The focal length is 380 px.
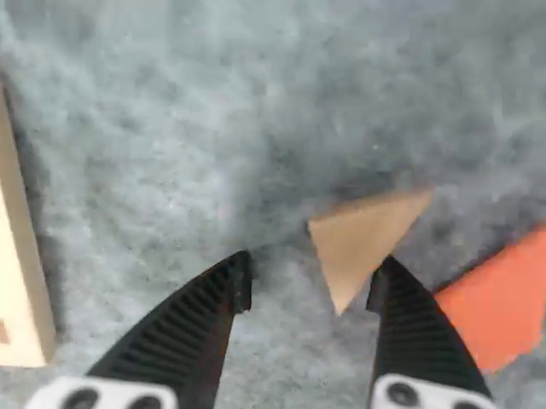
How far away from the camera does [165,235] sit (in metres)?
0.117

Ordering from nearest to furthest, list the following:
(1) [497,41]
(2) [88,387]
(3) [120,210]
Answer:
(2) [88,387], (1) [497,41], (3) [120,210]

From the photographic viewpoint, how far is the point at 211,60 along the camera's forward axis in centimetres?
9.6

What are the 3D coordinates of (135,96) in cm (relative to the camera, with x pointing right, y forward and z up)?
(-3.8, 10.0, 2.8)

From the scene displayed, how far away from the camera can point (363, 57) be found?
0.314 ft

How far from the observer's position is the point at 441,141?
0.339 ft

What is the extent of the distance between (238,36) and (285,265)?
67 mm

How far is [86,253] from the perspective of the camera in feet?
0.392

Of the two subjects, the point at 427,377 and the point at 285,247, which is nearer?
the point at 427,377

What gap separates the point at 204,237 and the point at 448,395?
75 mm

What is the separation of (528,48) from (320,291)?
0.087 m

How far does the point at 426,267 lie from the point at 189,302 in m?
0.072

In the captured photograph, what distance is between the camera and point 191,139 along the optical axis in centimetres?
10.5

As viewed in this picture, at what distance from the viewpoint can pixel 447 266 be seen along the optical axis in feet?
0.394

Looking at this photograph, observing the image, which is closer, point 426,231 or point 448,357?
point 448,357

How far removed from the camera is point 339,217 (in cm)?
10.7

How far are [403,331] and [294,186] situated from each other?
0.154ft

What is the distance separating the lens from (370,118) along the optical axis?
101 millimetres

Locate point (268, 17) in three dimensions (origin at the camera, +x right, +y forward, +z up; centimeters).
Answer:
(-0.3, 9.2, 4.5)

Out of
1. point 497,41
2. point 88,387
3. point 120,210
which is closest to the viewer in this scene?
point 88,387

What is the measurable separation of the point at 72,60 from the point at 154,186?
0.123 ft

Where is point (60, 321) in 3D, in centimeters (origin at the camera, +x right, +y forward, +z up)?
(-7.5, 13.0, -3.9)

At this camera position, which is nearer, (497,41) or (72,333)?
(497,41)
